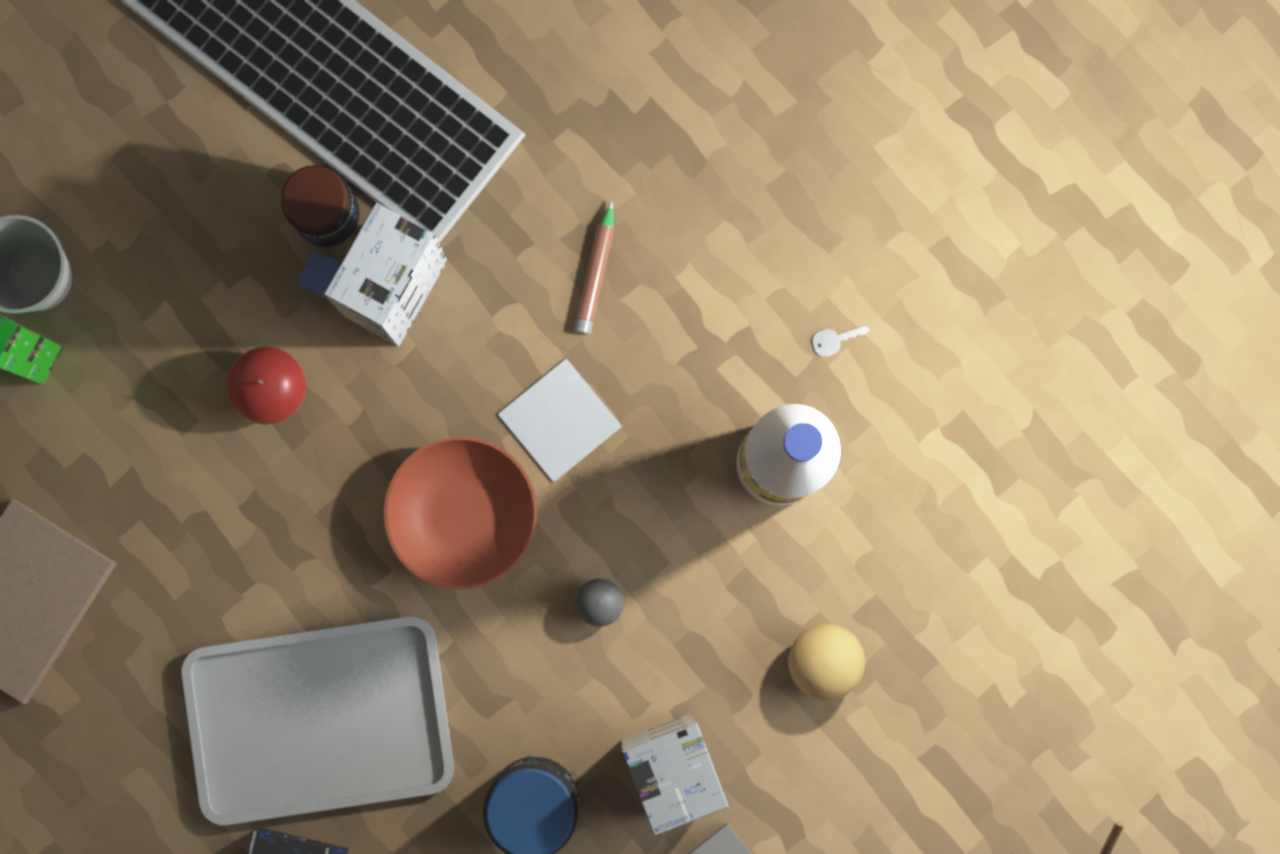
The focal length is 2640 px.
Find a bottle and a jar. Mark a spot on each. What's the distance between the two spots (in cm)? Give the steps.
Bottle: at (788, 455), depth ~ 207.1 cm
Jar: at (532, 807), depth ~ 218.7 cm
Gap across the image ~ 35.7 cm
Depth gap = 218.7 - 207.1 = 11.6 cm
Total distance = sqrt(gap across the image**2 + depth gap**2) = sqrt(35.7**2 + 11.6**2) = 37.5 cm
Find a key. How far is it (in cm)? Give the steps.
Location: (833, 340)
Opposite edges: (814, 347), (868, 329)
Apparent size = sqrt((868 - 814)**2 + (347 - 329)**2) = 57 px
Real size ~ 5.1 cm
Distance from the camera = focal length * real size / apparent size = 2640 * 5.1 / 57 = 236.2 cm
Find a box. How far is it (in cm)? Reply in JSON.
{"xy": [41, 594], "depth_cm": 232.1}
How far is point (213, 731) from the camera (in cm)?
233.2
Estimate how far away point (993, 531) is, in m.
2.35
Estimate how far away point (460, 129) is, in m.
2.36
